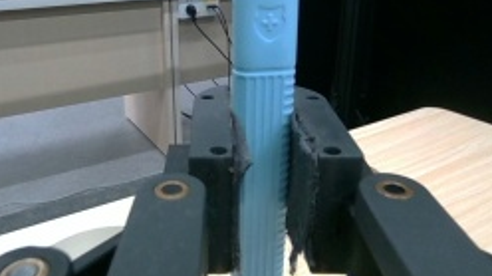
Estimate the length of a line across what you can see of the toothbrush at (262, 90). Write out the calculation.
Real size ≈ 1.3 cm
Endpoints: (230, 90), (292, 91)
Size in the image = √((292 - 230)² + (91 - 90)²) = 62 px
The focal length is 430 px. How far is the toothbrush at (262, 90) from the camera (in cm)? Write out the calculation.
Distance from the camera = focal length × real size / size in the image = 430 × 1.3 / 62 = 9.0 cm
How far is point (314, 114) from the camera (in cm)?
9.4
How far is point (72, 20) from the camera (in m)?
1.464
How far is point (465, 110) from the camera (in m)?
1.211
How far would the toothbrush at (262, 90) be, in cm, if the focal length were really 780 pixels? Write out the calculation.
Distance from the camera = focal length × real size / size in the image = 780 × 1.3 / 62 = 16.4 cm
